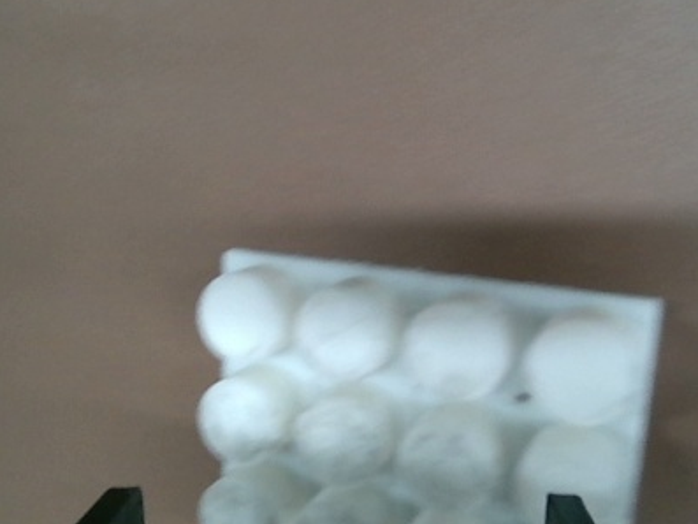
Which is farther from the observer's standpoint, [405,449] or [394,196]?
[394,196]

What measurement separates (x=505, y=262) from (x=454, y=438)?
51 millimetres

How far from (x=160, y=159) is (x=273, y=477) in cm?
10.9

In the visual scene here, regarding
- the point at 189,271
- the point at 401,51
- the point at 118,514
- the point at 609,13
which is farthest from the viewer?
the point at 189,271

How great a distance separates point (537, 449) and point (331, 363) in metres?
0.053

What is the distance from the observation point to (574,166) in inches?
6.72

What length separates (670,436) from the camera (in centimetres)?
17.1

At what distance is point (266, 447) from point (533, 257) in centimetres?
8.6

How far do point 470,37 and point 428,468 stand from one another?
111 millimetres

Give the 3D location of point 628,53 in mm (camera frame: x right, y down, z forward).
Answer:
(68, -51, 162)

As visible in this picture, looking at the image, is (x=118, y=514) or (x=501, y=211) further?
(x=501, y=211)

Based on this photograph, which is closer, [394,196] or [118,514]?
[118,514]

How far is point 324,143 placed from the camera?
200 millimetres

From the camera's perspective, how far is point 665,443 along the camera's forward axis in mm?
171

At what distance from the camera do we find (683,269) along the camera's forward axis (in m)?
0.164

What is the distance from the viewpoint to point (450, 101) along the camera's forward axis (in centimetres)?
18.3

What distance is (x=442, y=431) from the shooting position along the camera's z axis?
16.1 cm

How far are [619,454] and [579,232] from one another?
0.056 m

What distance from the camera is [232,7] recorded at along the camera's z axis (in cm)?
20.6

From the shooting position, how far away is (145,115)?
0.225 metres

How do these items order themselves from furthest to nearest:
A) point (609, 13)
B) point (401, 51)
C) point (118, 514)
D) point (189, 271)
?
point (189, 271) → point (401, 51) → point (609, 13) → point (118, 514)

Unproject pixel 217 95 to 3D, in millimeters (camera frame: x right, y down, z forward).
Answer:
(-40, -51, 213)

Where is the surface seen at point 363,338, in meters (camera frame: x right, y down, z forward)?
(0.004, 0.018, 0.163)
